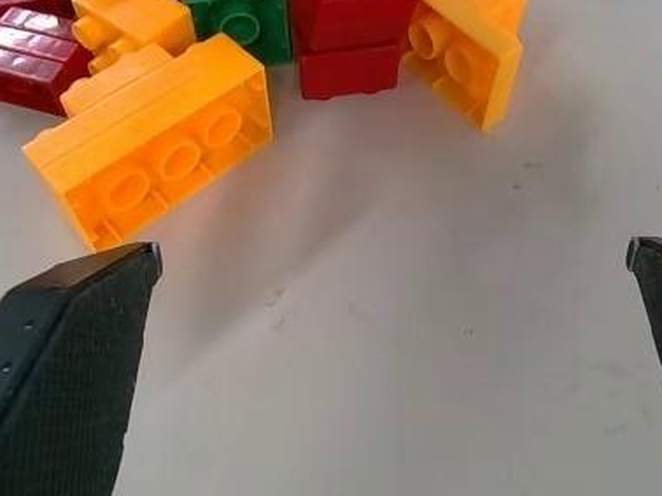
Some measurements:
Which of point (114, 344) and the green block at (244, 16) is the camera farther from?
The green block at (244, 16)

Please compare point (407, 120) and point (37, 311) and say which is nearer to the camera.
Point (37, 311)

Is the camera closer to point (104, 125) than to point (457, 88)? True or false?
True

